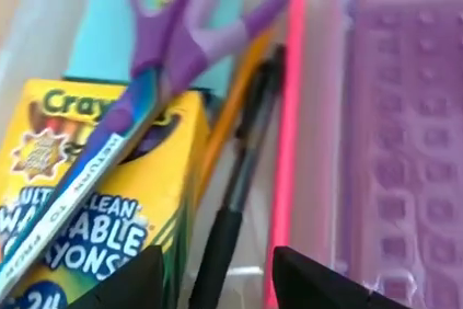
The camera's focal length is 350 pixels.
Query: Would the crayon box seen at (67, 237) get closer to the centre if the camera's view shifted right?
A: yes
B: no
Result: B
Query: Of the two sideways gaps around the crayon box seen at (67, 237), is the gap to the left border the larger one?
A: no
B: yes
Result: A
